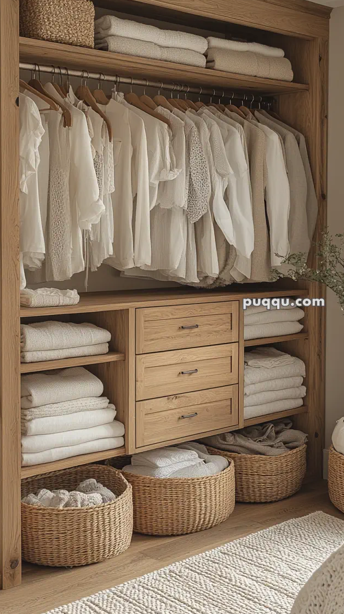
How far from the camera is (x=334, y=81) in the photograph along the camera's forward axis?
4114mm

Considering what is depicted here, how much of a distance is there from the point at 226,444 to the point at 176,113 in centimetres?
170

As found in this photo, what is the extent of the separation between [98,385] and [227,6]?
188cm

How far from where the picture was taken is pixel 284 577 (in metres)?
3.01

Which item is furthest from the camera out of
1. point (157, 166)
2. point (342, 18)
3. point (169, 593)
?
point (342, 18)

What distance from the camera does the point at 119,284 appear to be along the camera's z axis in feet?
13.1

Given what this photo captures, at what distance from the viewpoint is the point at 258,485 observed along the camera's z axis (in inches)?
152

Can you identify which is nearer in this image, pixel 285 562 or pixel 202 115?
pixel 285 562

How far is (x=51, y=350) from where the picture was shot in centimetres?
319

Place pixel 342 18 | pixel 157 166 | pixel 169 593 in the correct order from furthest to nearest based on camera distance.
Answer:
pixel 342 18 → pixel 157 166 → pixel 169 593

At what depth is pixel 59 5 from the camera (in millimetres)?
3069

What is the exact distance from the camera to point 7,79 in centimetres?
288

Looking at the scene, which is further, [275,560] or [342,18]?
[342,18]

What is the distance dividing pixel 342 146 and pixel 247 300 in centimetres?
101

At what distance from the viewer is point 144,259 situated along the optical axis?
345cm

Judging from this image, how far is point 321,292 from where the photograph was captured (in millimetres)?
4204

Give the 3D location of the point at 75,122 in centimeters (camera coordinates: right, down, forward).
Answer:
(-40, -78, 321)

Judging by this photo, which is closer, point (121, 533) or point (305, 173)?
point (121, 533)

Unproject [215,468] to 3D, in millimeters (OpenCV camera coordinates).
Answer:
(206, 763, 3617)

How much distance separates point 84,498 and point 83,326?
73 cm

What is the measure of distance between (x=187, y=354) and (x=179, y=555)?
0.90m

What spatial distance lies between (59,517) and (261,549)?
88cm

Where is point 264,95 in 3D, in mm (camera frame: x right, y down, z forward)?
(526, -1209, 4328)
